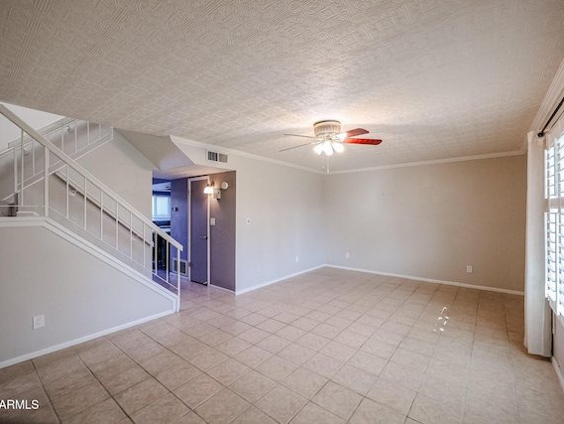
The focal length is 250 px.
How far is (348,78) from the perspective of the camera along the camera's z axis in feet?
6.93

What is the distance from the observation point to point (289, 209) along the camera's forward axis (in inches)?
235

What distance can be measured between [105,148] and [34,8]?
3.12 metres

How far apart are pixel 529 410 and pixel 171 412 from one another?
2.81 m

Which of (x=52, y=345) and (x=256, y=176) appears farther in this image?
(x=256, y=176)

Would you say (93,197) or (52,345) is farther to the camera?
(93,197)

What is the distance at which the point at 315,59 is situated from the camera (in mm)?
1845

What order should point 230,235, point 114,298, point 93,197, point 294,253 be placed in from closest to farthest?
point 114,298
point 93,197
point 230,235
point 294,253

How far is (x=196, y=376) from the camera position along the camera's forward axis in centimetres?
240

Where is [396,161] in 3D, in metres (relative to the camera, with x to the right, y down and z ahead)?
(2.48, -1.09, 5.45)

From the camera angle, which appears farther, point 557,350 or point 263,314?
point 263,314

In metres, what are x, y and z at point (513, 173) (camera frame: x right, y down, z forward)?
(4.26, -0.71, 4.63)

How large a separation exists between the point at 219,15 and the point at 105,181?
148 inches

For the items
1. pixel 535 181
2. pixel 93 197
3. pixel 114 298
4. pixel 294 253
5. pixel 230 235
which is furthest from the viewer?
pixel 294 253

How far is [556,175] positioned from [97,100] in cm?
437

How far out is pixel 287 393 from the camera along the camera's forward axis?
7.14 feet

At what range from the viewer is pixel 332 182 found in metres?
6.95

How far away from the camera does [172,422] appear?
1874mm

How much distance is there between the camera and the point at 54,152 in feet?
9.06

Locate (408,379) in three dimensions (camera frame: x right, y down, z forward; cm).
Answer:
(118, 156, 236)

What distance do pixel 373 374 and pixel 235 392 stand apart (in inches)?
51.0

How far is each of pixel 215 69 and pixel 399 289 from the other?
4.93 metres

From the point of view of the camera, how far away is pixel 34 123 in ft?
13.7
